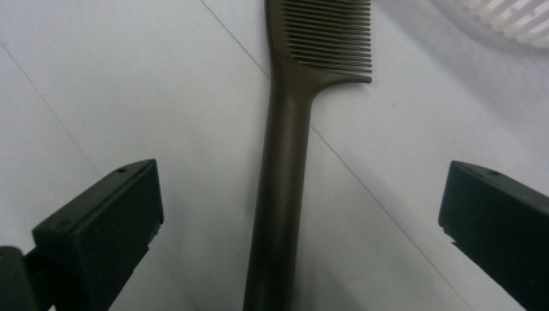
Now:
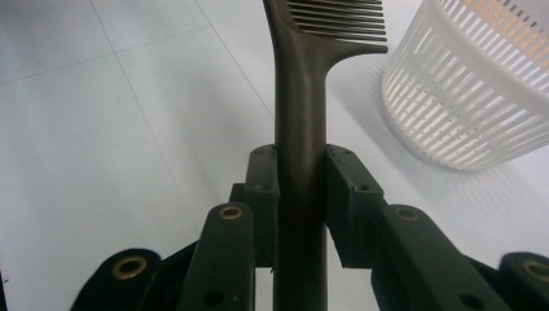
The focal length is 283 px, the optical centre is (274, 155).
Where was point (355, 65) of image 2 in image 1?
out of view
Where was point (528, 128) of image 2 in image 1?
out of view
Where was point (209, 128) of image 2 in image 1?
[128, 74]
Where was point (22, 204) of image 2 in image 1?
out of view
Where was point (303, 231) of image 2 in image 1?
moved
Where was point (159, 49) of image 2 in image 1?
out of view
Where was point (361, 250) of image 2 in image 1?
on the gripper
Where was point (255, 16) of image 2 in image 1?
out of view
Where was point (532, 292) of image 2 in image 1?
on the gripper
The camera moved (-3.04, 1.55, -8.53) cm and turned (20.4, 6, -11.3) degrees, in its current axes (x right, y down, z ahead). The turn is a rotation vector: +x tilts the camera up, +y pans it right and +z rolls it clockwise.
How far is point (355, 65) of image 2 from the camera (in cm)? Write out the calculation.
In image 1: out of view, so can't triangulate
Depth by eye ≈ 27.6 cm
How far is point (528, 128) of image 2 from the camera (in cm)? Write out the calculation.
In image 1: out of view, so can't triangulate
Depth by eye ≈ 16.8 cm
